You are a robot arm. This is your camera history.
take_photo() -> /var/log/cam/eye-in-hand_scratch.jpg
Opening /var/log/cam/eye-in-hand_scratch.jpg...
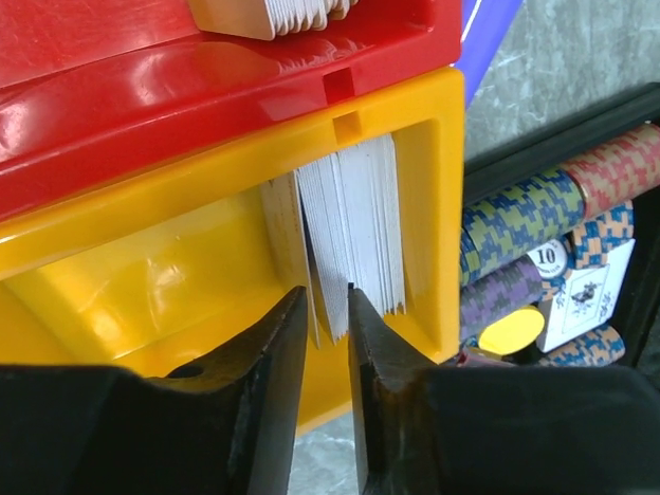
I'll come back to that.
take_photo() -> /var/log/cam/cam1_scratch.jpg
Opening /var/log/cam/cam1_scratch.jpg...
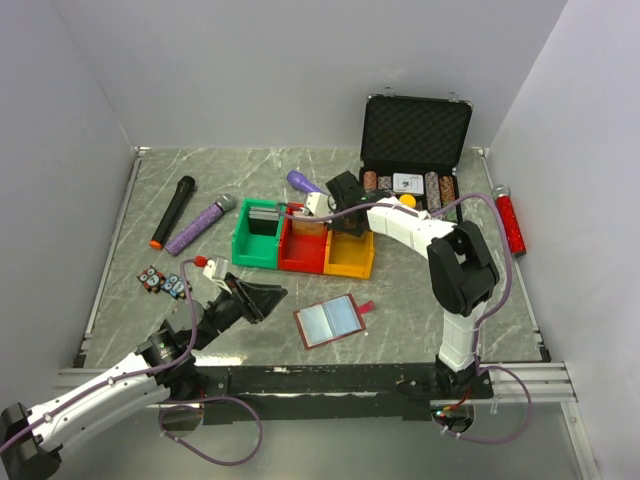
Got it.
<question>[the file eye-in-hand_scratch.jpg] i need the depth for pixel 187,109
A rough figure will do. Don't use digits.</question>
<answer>three inches</answer>
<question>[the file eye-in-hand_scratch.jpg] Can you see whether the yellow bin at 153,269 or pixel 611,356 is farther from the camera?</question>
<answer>pixel 611,356</answer>
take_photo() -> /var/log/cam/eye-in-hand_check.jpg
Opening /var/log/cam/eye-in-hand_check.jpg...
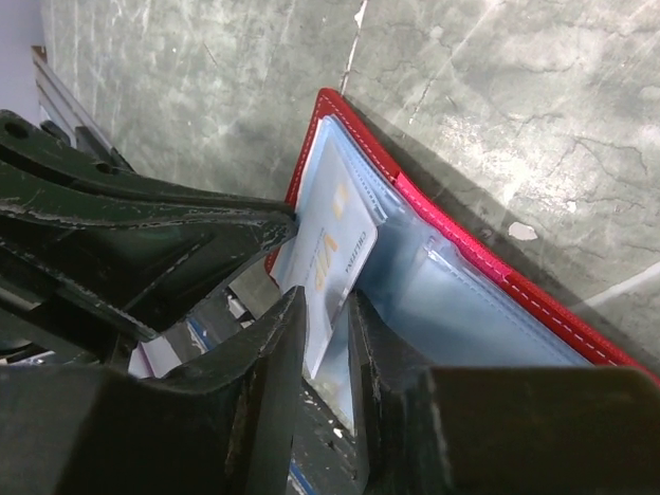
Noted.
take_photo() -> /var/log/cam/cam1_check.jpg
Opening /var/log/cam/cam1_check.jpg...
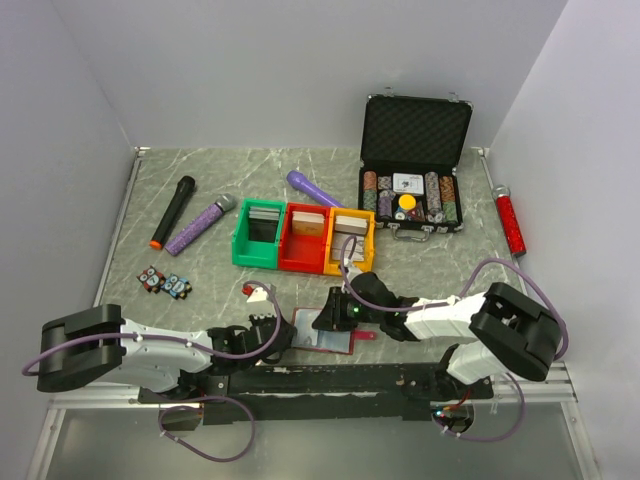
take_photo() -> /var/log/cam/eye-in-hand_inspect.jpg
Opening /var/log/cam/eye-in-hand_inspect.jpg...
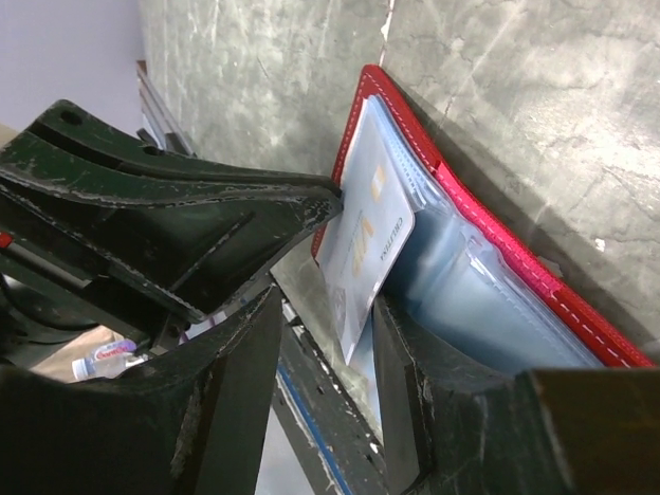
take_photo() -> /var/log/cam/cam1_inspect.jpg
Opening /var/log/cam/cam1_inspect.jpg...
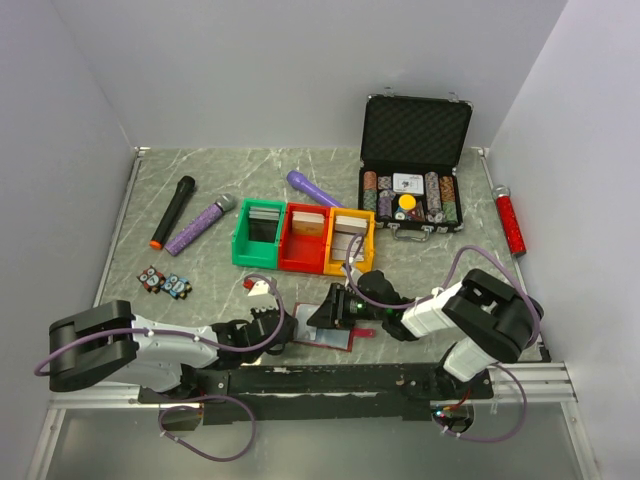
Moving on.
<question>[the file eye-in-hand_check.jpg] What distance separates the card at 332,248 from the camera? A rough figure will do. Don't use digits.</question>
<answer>six inches</answer>
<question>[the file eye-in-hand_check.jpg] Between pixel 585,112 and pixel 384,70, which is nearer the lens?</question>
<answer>pixel 585,112</answer>
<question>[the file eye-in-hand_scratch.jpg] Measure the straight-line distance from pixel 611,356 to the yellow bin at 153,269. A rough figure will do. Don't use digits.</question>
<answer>fourteen inches</answer>
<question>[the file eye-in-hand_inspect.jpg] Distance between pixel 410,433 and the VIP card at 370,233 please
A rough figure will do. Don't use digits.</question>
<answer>three inches</answer>
